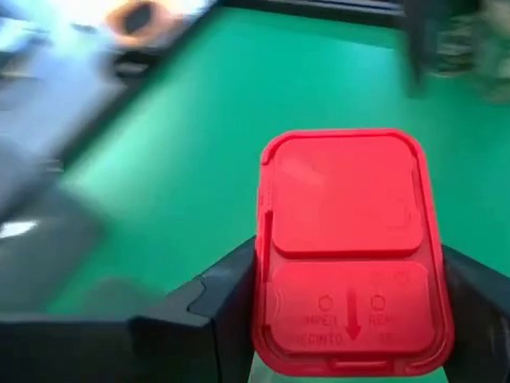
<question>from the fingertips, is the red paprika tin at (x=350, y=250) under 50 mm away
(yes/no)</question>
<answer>Yes</answer>
